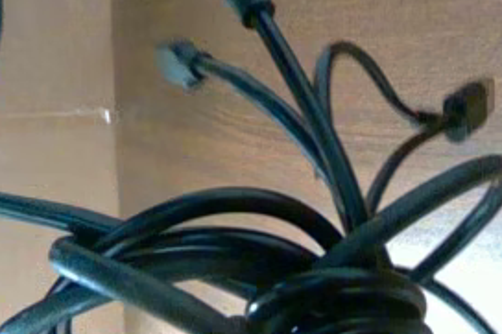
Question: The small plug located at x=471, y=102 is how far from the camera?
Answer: approx. 36.6cm

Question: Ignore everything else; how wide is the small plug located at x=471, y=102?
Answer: approx. 3.0cm

